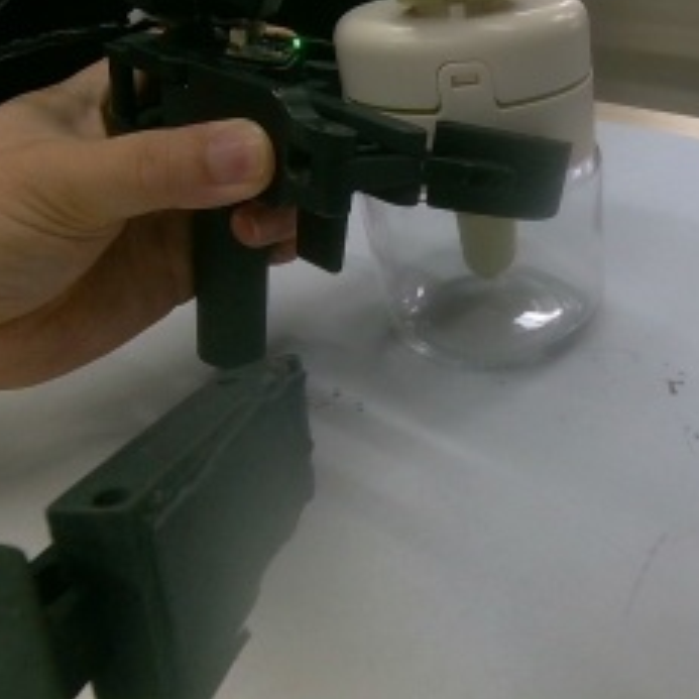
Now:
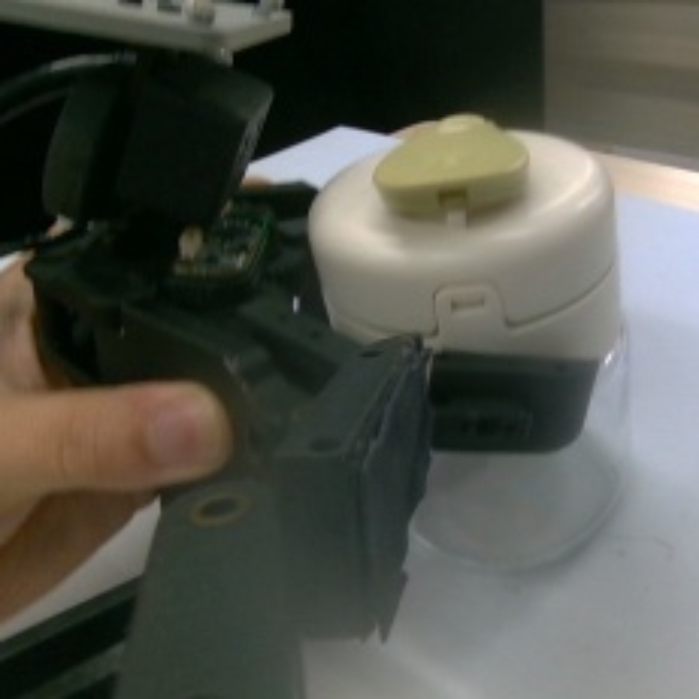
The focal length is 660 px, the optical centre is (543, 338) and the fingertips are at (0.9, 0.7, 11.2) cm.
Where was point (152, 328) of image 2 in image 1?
[213, 73]
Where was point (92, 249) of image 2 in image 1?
[159, 38]
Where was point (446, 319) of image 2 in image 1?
[447, 92]
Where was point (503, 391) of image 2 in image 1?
[492, 154]
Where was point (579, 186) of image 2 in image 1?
[557, 6]
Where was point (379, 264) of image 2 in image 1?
[394, 48]
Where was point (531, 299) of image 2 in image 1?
[516, 83]
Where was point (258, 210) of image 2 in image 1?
[291, 39]
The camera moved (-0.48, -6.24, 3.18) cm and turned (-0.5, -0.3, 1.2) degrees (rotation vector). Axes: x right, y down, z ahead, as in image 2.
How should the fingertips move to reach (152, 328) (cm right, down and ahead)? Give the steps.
In image 1: (213, 73)
Lens distortion: small
With the camera's turn undone = (213, 73) rotated by (0.5, 0.3, -1.2) degrees = (211, 74)
Parallax in y = 74 - 328 = -254 px
Pixels from centre = 74 - 338 = -264 px
Depth = (focal length × move down - pixels from centre × move ahead) / parallax = (660 × (-6.24) - (-264) × 3.18) / (-254) = (-4118.4 - (-839.52)) / (-254) = -3278.88 / (-254) = 12.9 cm
Right of the camera = (x - centre x) × depth / focal length = (152 - 543) × 12.9 / 660 = -7.6 cm
Down from the camera = (y - centre y) × depth / focal length = (328 - 338) × 12.9 / 660 = -0.2 cm
From the fingertips = (right, down, depth) - fingertips = (-7.6, -0.2, 12.9) - (0.9, 0.7, 11.2) = (-8.5, -0.9, 1.7) cm
Between the fingers? no
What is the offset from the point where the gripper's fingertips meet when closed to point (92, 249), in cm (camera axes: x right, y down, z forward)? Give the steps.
In image 1: (159, 38)
Lens distortion: small
With the camera's turn undone = (159, 38) rotated by (0.5, 0.3, -1.2) degrees = (156, 40)
Parallax in y = 40 - 249 = -209 px
Pixels from centre = 40 - 338 = -298 px
Depth = (focal length × move down - pixels from centre × move ahead) / parallax = (660 × (-6.24) - (-298) × 3.18) / (-209) = (-4118.4 - (-947.64)) / (-209) = -3170.76 / (-209) = 15.2 cm
Right of the camera = (x - centre x) × depth / focal length = (92 - 543) × 15.2 / 660 = -10.4 cm
Down from the camera = (y - centre y) × depth / focal length = (249 - 338) × 15.2 / 660 = -2.0 cm
From the fingertips = (right, down, depth) - fingertips = (-10.4, -2.0, 15.2) - (0.9, 0.7, 11.2) = (-11.3, -2.7, 4.0) cm
Between the fingers? no
